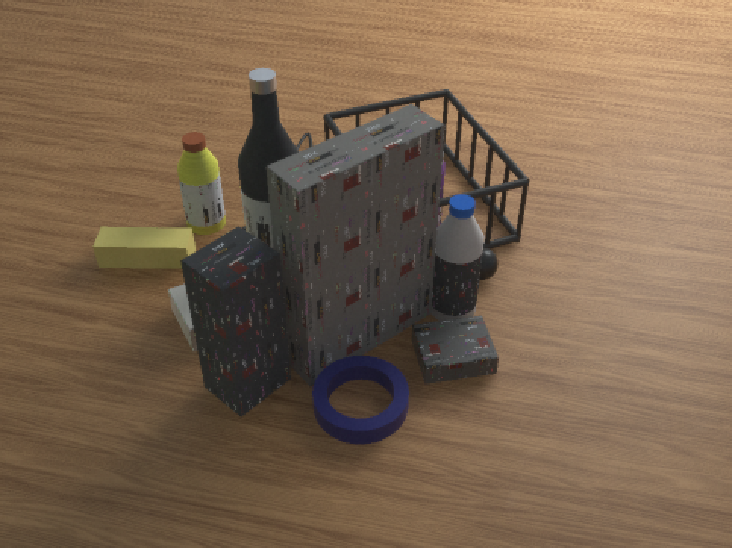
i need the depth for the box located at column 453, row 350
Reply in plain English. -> The box located at column 453, row 350 sits 1006 mm from the camera.
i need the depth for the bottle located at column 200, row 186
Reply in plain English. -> The bottle located at column 200, row 186 sits 1152 mm from the camera.
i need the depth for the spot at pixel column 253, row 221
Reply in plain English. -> The spot at pixel column 253, row 221 sits 1048 mm from the camera.
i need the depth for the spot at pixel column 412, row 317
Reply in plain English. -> The spot at pixel column 412, row 317 sits 1067 mm from the camera.
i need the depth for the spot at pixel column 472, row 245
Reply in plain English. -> The spot at pixel column 472, row 245 sits 998 mm from the camera.
